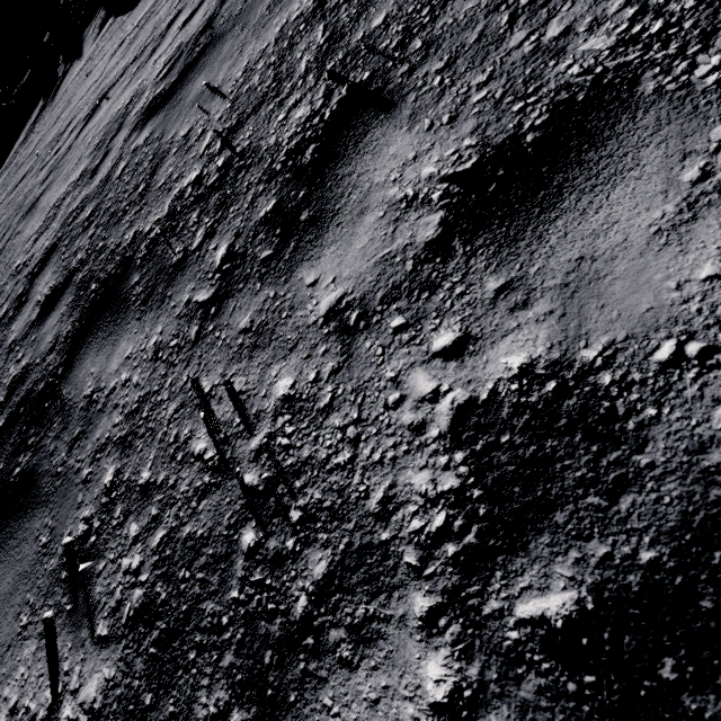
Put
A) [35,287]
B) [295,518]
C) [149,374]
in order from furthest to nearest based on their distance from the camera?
[35,287] → [149,374] → [295,518]

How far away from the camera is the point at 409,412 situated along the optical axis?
1.08 m

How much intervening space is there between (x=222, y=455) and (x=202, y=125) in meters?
2.78

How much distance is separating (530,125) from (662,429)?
1.02m

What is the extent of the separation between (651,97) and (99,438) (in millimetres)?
2817

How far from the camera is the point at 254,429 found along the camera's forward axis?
1.42m

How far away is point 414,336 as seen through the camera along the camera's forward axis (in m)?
1.16

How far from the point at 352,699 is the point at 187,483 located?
1.00 m

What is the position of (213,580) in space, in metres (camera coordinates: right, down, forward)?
(-0.52, 0.78, 1.28)

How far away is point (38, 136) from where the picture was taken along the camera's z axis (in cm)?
1133

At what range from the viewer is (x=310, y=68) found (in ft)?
7.22

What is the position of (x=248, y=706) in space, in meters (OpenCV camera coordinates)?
(-0.33, 1.01, 1.05)

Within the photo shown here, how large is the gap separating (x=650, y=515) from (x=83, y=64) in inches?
856

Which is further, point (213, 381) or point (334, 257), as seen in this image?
point (213, 381)

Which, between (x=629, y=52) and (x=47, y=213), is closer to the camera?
(x=629, y=52)

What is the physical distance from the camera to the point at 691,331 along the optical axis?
0.79 meters

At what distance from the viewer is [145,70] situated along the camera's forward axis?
4969 millimetres

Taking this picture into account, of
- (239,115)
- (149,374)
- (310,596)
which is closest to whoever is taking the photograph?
(310,596)

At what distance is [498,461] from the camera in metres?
0.91

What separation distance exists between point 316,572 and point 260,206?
1772 mm

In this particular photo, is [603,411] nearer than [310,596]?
Yes

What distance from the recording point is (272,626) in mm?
1093

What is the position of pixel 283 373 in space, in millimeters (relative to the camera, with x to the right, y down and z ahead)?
(-308, 52, 1437)
